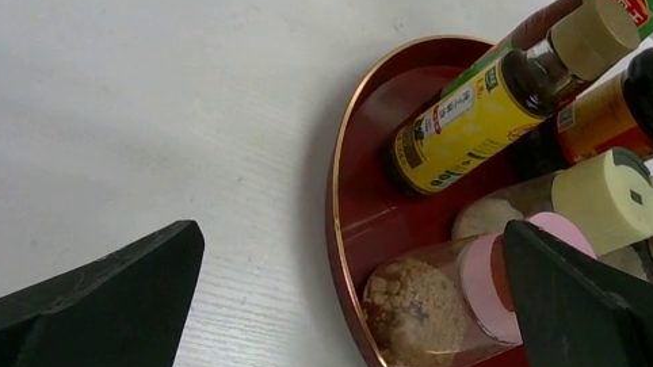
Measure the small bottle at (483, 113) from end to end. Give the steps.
Physical size: about 14.9 cm
Endpoints: (390, 179), (628, 13)
Apparent size = sqrt((628 - 390)^2 + (179 - 13)^2) = 290 px
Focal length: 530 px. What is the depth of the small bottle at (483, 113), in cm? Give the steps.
Depth = focal length * physical size / apparent size = 530 * 14.9 / 290 = 27.2 cm
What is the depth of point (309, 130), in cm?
30.6
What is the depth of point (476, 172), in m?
0.363
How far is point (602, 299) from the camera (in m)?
0.088
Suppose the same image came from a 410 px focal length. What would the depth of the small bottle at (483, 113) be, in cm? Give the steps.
Depth = focal length * physical size / apparent size = 410 * 14.9 / 290 = 21.1 cm
